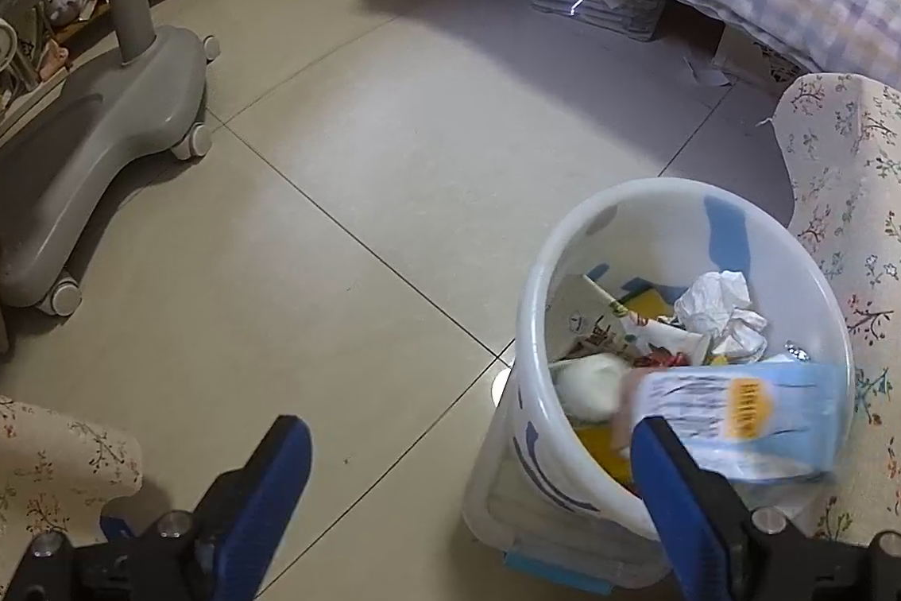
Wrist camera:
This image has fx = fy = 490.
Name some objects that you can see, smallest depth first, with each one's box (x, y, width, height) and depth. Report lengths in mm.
1. crumpled white tissue: [552, 353, 79, 71], 247 mm
2. crumpled white tissue: [674, 271, 94, 92], 257 mm
3. white trash can: [501, 178, 353, 362], 272 mm

